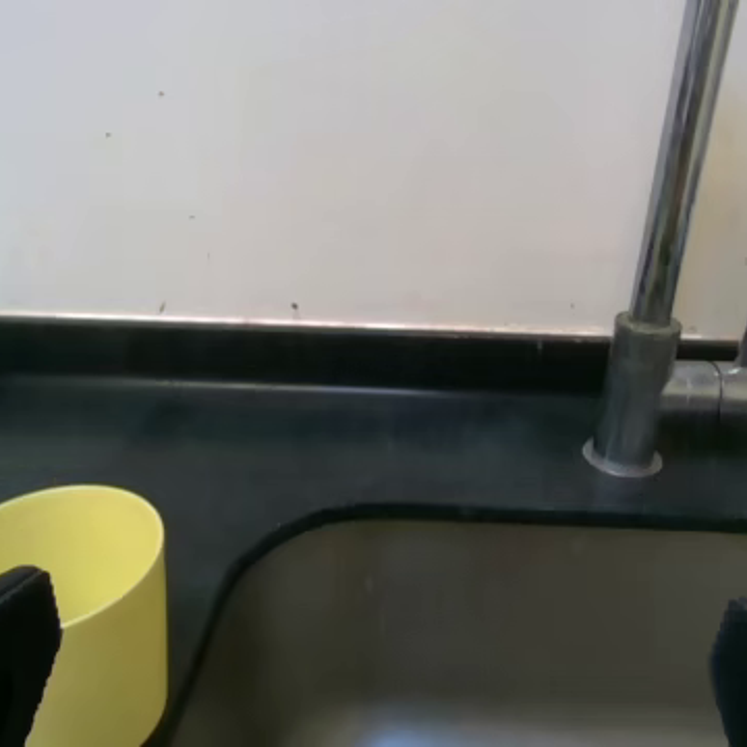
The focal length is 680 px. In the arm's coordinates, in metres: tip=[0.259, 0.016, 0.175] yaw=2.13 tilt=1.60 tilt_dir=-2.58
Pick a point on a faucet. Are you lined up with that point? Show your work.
Faucet: pixel (652, 382)
Spot straight below the gripper: below the image
Gap right in the image ≈ 0.145 m
Gap up in the image ≈ 0.280 m
Image right, in the arm's axes = (cos(yaw), sin(yaw)) = (cos(2.13), sin(2.13)) = (-0.531, 0.848)
Image up, in the arm's axes = (-sin(yaw), cos(yaw)) = (-0.848, -0.531)
Move = gap right · image right + gap up · image up = 0.145 · (-0.531, 0.848) + 0.280 · (-0.848, -0.531) = (-0.314, -0.026) m
New position = tip + move = (0.259, 0.016) + (-0.314, -0.026) = (-0.055, -0.010) m
Length of the move = √((-0.314)² + (-0.026)²) = 0.315 m
Lined up (within 0.02 m)? 0.315 ≥ 0.02, so no
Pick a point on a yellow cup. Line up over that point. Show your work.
Yellow cup: pixel (81, 530)
Spot straight below the gripper: below the image
Gap right in the image ≈ -0.124 m
Gap up in the image ≈ 0.137 m
Image right, in the arm's axes = (cos(yaw), sin(yaw)) = (cos(2.13), sin(2.13)) = (-0.531, 0.848)
Image up, in the arm's axes = (-sin(yaw), cos(yaw)) = (-0.848, -0.531)
Move = gap right · image right + gap up · image up = -0.124 · (-0.531, 0.848) + 0.137 · (-0.848, -0.531) = (-0.050, -0.178) m
New position = tip + move = (0.259, 0.016) + (-0.050, -0.178) = (0.209, -0.162) m
Length of the move = √((-0.050)² + (-0.178)²) = 0.185 m
Lined up already (within 0.02 m)? 0.185 ≥ 0.02, so no
